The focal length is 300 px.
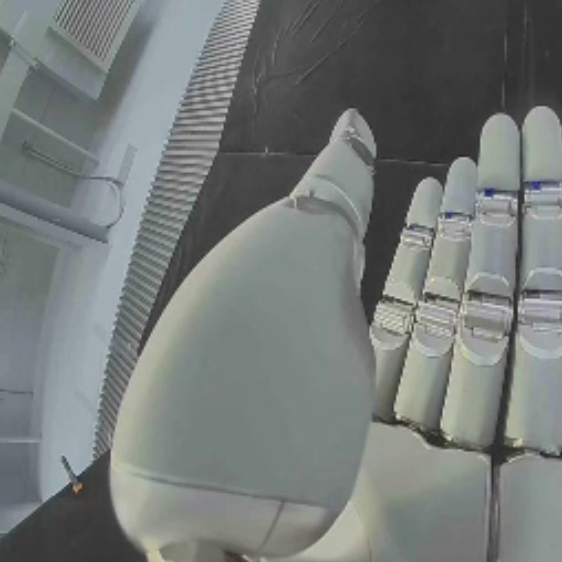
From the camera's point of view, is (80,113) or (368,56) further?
(80,113)

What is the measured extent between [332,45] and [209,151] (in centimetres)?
60.0

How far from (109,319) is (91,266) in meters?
0.393

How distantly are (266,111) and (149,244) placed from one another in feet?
2.378

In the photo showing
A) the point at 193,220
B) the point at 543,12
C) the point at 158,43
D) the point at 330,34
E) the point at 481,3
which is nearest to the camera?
the point at 543,12

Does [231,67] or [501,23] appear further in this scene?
[231,67]

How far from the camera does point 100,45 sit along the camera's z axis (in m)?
1.647

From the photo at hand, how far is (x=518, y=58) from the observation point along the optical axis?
0.535 m

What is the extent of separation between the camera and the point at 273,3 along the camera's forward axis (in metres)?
1.096

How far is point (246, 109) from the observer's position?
41.79 inches

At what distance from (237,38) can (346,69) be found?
681 mm

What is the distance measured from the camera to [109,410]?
131.9cm

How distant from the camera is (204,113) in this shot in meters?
1.255

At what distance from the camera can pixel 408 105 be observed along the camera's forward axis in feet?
2.345

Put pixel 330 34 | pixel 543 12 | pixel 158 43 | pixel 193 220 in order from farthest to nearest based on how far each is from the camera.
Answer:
pixel 158 43 → pixel 193 220 → pixel 330 34 → pixel 543 12

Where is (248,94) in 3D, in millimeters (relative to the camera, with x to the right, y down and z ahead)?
(-138, -571, 1067)

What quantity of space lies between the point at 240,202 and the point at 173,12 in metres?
1.620

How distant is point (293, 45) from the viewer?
98.3 cm

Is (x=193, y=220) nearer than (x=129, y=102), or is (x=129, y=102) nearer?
(x=193, y=220)

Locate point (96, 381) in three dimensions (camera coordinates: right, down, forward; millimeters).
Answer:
(-993, 437, 1443)

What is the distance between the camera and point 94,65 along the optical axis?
1677mm

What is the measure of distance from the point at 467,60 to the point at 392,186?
14.72 inches

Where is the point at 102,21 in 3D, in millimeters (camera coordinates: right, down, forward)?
(-1308, -1383, 1603)
